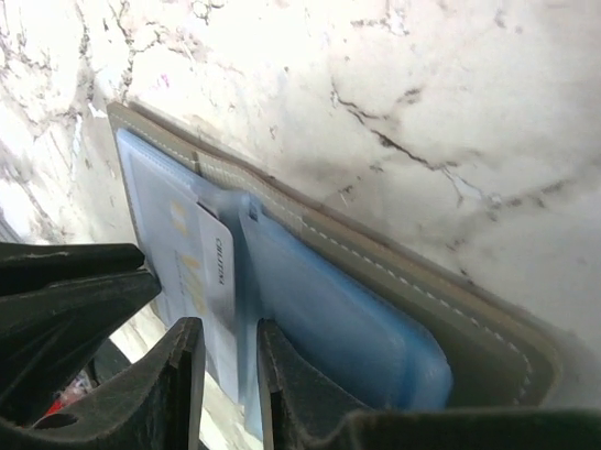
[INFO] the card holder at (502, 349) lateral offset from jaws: Right: 52 millimetres.
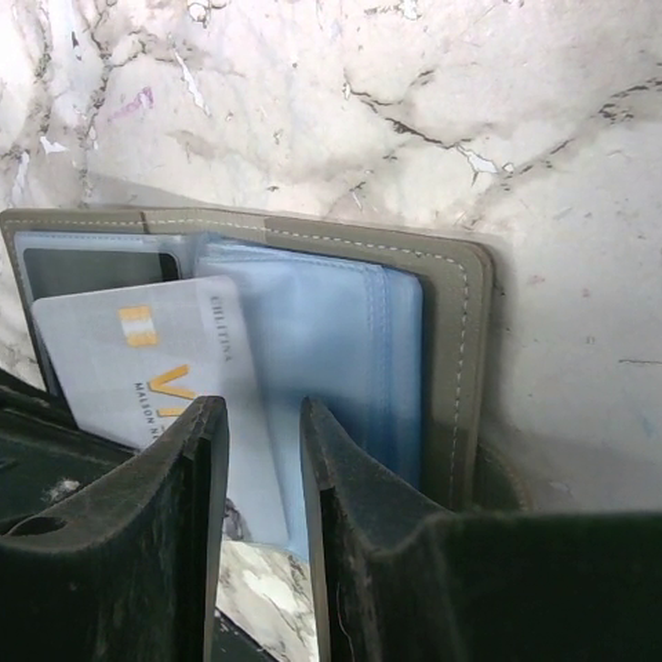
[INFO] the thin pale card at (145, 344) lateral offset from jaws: Left: 31 millimetres.
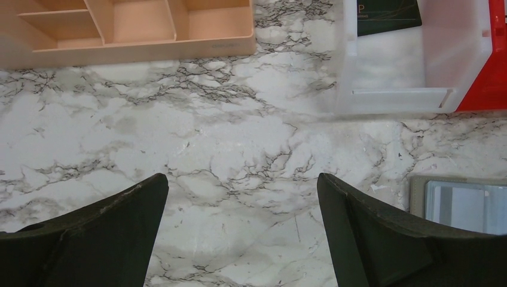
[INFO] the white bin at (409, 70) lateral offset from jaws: Right: 183 millimetres.
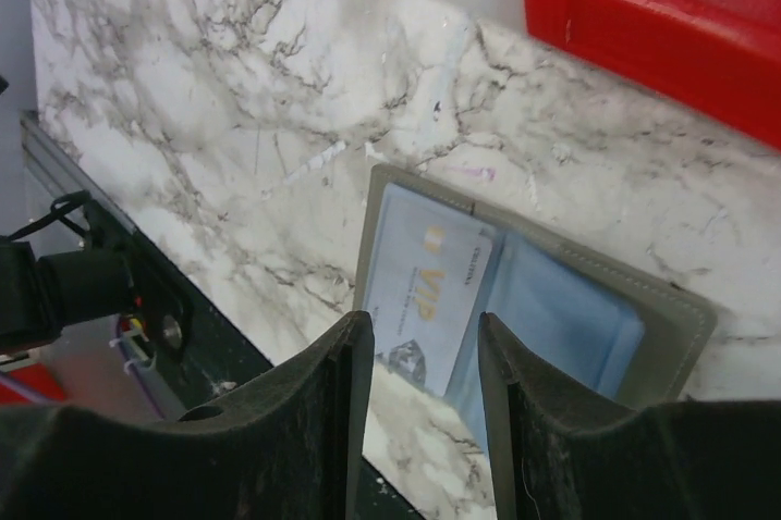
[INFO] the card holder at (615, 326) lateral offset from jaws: Right: 62 millimetres.
